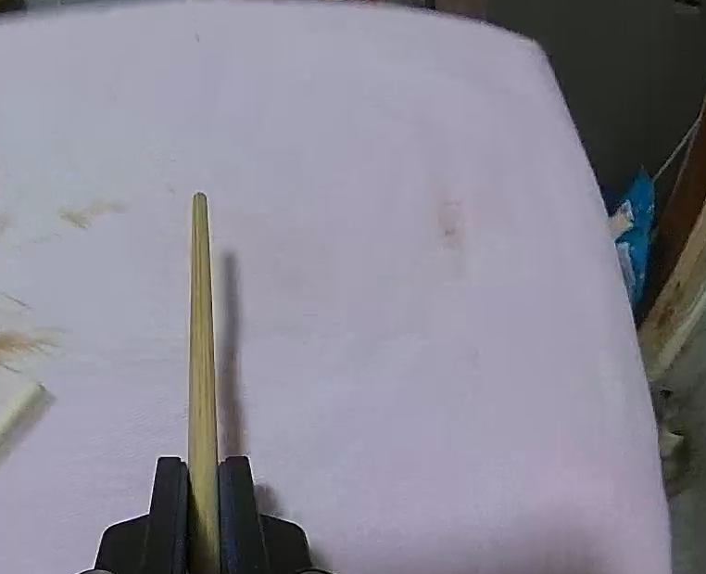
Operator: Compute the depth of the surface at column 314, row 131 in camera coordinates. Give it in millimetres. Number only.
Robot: 232
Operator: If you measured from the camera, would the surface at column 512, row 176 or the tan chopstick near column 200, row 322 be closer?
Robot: tan chopstick near column 200, row 322
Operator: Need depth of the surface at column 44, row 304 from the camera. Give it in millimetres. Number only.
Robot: 171
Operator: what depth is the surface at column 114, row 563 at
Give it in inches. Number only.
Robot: 3.0
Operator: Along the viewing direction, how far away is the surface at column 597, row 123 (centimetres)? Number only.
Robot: 101.9
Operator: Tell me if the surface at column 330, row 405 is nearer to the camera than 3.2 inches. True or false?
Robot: false
